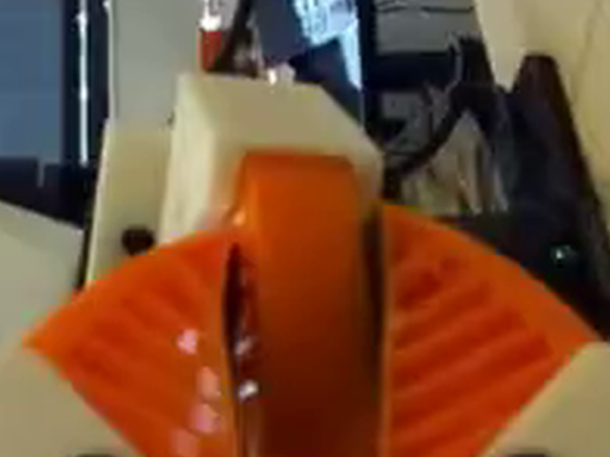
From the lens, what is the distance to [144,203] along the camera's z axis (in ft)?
0.85

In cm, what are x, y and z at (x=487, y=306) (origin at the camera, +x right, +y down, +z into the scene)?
(2.7, 1.1, 17.0)

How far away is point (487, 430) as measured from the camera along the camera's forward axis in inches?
5.88

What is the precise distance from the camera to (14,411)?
0.480ft

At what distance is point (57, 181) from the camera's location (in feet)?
1.17

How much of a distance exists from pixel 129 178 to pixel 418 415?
0.13 m

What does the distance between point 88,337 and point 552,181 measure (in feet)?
1.08

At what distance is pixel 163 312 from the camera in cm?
16.6

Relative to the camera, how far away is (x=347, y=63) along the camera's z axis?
84.1 cm

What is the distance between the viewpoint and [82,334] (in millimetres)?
162

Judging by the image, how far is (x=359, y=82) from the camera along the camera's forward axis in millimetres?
815

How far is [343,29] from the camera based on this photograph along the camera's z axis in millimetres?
822

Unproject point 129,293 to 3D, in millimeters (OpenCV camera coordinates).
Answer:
(-26, 10, 168)

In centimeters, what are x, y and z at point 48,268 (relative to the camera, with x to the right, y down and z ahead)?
(-6.7, 1.0, 29.8)
